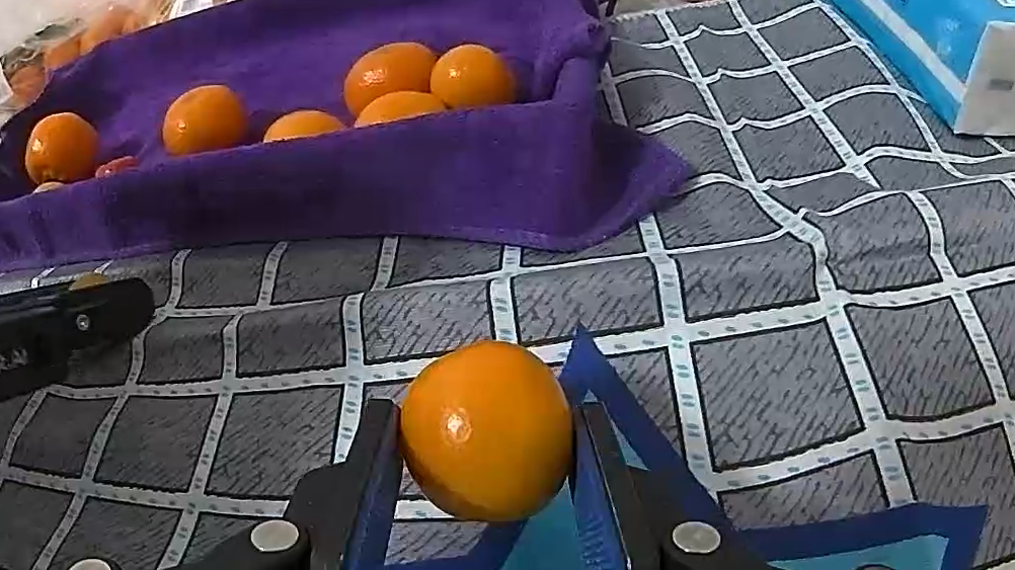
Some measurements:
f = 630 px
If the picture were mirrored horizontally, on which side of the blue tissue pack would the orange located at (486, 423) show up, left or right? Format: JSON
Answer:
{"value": "right"}
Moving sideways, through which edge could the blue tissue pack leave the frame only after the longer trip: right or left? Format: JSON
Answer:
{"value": "left"}
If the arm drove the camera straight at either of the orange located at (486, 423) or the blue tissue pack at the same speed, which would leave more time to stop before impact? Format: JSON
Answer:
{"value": "the blue tissue pack"}
